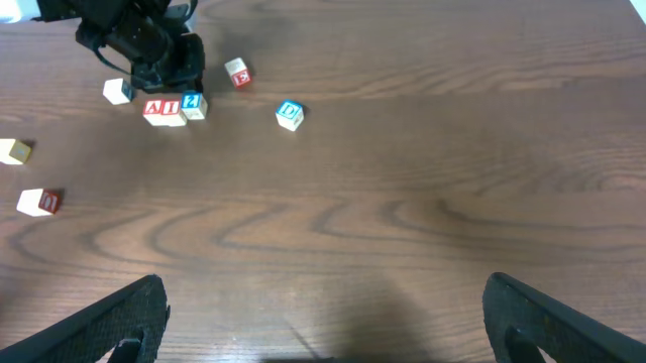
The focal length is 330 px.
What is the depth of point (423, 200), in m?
0.448
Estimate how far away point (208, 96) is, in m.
0.557
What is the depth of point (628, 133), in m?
0.466
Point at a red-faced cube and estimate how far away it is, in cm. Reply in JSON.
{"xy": [38, 202], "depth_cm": 46.1}
